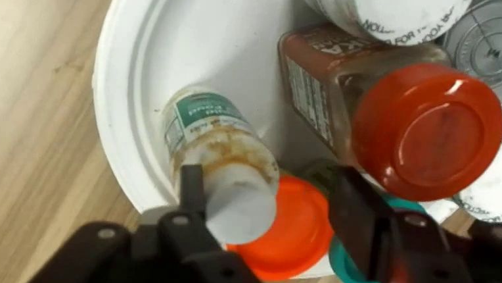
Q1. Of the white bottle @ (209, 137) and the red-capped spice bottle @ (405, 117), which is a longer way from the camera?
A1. the white bottle

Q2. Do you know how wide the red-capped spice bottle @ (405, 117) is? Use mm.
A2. ~52 mm

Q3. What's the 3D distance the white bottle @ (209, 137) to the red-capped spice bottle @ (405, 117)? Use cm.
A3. ~6.9 cm

